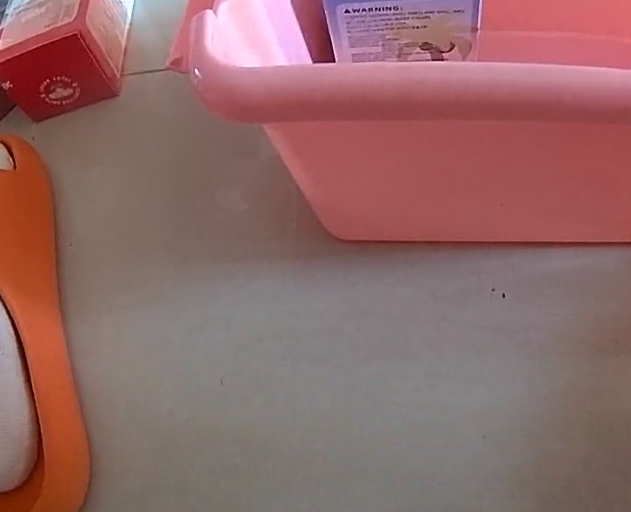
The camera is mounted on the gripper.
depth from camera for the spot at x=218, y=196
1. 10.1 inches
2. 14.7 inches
2

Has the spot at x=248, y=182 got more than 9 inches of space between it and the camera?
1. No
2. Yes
2

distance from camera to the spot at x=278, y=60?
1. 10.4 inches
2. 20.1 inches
1

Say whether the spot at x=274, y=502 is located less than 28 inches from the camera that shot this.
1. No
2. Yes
2

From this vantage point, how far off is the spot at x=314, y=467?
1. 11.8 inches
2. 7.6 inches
1

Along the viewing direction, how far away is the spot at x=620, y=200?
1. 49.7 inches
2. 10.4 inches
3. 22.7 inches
2

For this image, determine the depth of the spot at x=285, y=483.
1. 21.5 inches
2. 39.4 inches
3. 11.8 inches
3

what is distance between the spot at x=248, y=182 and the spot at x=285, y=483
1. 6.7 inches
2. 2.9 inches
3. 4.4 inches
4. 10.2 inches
1

